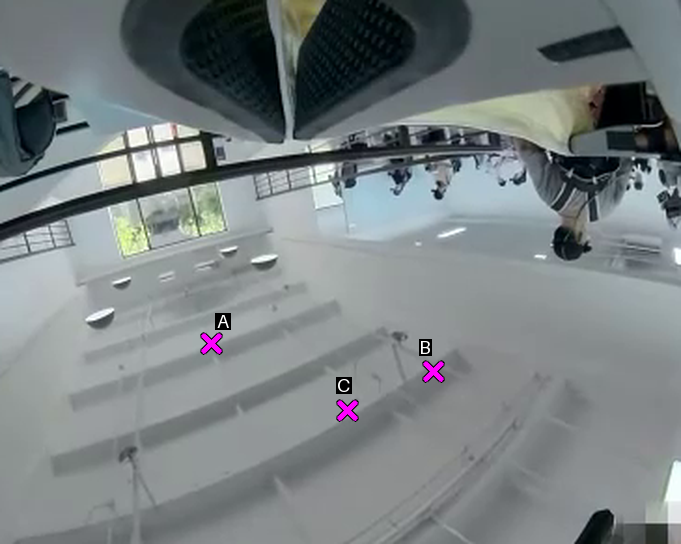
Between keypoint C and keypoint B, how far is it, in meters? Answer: 1.20 meters
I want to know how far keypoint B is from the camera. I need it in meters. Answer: 3.53 meters
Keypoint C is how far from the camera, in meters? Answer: 3.36 meters
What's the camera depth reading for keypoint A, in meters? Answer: 4.93 meters
